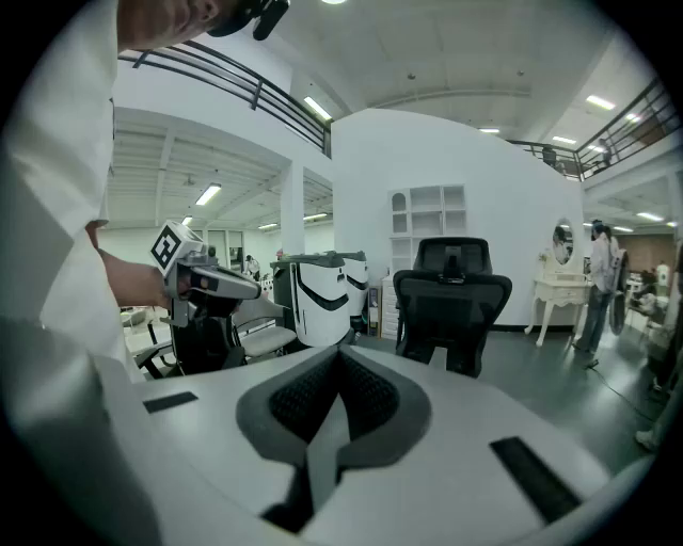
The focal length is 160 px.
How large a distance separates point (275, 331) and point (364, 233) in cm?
187.9

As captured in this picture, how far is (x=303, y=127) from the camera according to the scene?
223.5 centimetres

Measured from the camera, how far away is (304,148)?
6.803 ft

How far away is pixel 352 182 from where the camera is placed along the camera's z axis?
2.51 meters

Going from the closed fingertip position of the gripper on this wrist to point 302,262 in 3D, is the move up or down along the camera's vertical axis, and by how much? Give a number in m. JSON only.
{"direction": "up", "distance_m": 0.107}

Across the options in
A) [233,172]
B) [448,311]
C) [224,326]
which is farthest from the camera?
[233,172]

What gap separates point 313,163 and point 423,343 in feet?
8.95

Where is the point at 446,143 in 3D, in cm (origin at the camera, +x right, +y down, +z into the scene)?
(139.6, -169.4, 161.3)

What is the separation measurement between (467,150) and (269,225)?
21.105 feet

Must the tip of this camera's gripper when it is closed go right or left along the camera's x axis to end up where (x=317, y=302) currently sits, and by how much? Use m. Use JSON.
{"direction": "left", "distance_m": 0.214}

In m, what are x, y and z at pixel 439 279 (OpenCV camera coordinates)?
(0.388, 0.045, 0.593)

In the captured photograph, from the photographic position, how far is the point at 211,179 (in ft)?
7.51

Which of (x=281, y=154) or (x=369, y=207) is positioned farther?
(x=369, y=207)

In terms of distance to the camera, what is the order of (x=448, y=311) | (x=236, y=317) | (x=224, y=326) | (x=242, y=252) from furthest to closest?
(x=242, y=252) > (x=236, y=317) > (x=224, y=326) > (x=448, y=311)

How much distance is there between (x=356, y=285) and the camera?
2080mm

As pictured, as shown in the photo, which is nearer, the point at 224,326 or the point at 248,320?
the point at 224,326

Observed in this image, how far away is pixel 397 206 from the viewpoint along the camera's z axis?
201.8 cm

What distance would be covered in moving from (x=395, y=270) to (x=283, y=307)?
61.14 inches

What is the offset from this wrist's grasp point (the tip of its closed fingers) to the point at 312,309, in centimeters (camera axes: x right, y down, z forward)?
(-26.3, 30.6, 126.7)

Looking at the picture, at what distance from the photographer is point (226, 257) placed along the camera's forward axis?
6065 millimetres

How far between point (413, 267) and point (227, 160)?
116.93 inches

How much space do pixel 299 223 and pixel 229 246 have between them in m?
5.69

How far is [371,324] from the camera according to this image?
1.95 m

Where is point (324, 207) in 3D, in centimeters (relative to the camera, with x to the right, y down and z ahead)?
(-52.5, -180.0, 451.0)

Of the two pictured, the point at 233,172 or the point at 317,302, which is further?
the point at 233,172

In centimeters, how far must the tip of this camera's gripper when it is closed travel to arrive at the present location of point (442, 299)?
69.4

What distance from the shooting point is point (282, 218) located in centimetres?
210.2
